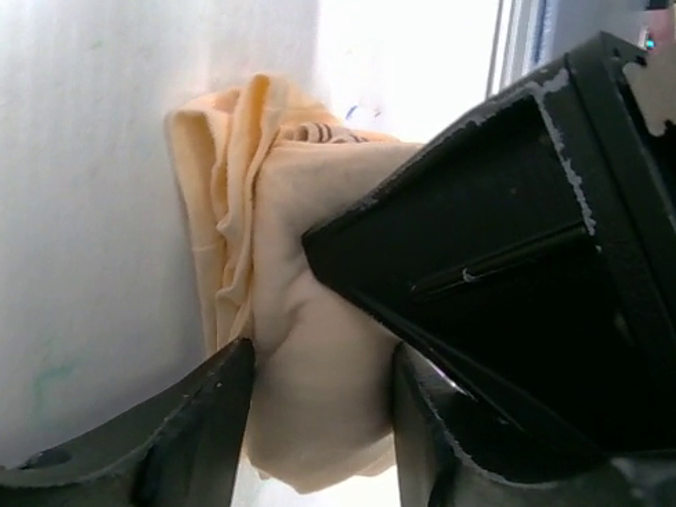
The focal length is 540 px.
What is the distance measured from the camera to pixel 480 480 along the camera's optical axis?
58 mm

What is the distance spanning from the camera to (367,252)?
0.12m

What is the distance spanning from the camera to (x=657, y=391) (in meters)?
0.08

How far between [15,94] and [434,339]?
3.59 inches

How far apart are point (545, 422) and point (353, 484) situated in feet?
0.51

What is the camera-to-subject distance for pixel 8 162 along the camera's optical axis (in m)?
0.10

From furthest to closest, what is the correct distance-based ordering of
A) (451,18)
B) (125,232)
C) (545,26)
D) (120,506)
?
(545,26) → (451,18) → (125,232) → (120,506)

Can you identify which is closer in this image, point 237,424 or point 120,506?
point 120,506

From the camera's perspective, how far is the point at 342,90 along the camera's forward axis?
0.578 ft

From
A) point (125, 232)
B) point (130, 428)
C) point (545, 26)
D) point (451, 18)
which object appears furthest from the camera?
point (545, 26)

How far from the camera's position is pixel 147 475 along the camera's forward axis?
0.231 ft

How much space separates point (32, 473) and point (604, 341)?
84mm

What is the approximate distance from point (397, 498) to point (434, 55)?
21.4 centimetres

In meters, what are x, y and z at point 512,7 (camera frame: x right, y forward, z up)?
(0.095, 0.291, 0.134)

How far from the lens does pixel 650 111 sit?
0.237ft

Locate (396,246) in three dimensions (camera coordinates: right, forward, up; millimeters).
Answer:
(12, 114, 1)

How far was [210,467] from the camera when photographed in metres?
0.10

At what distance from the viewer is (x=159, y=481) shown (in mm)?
75

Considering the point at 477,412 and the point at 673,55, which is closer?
the point at 673,55

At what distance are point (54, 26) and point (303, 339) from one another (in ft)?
0.28

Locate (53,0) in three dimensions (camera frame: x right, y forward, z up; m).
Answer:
(-0.052, 0.098, 0.046)

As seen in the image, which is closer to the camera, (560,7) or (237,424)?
(237,424)

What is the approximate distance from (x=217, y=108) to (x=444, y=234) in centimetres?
6.3
